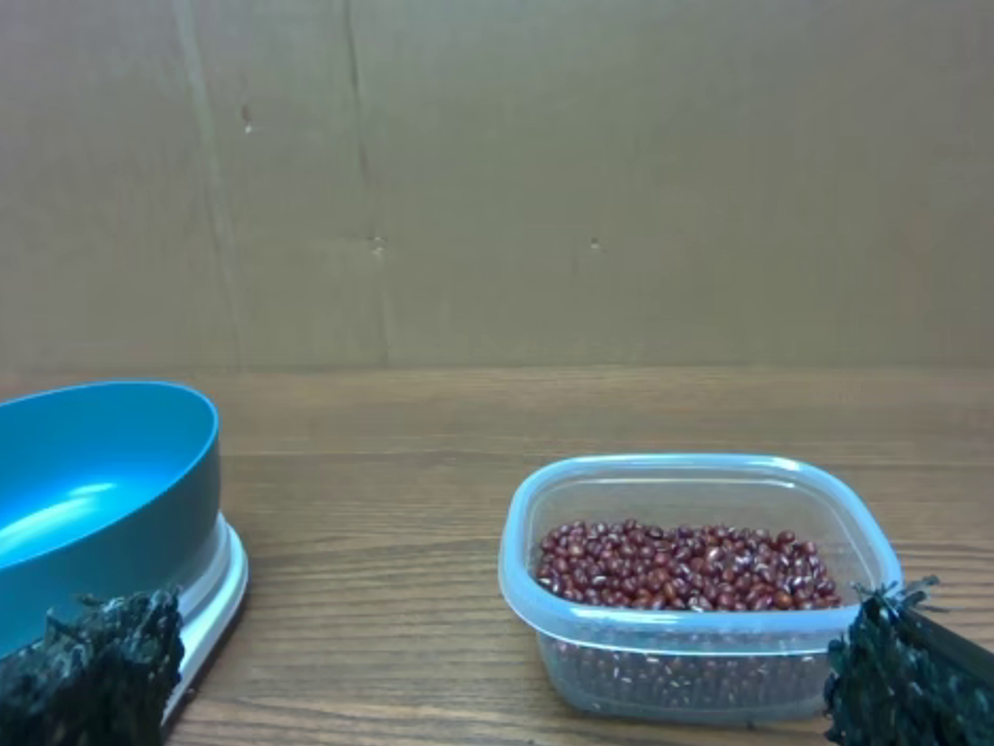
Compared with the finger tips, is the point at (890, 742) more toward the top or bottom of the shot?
bottom

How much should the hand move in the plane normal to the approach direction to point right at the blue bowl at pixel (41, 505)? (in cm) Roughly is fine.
26 to the left, 15 down

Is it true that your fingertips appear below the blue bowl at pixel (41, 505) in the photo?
yes

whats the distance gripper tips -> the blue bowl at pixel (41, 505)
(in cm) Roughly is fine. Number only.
38

